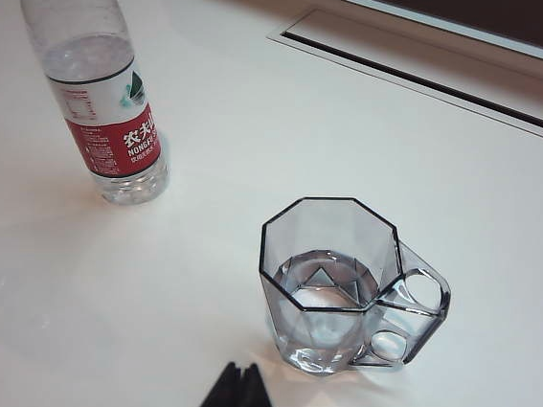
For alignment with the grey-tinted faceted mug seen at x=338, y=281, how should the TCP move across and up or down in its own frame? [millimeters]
43 millimeters to the right, 121 millimeters down.
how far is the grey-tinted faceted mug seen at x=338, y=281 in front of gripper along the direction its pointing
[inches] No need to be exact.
7 inches.
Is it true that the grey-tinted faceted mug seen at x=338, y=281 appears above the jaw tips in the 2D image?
Yes.
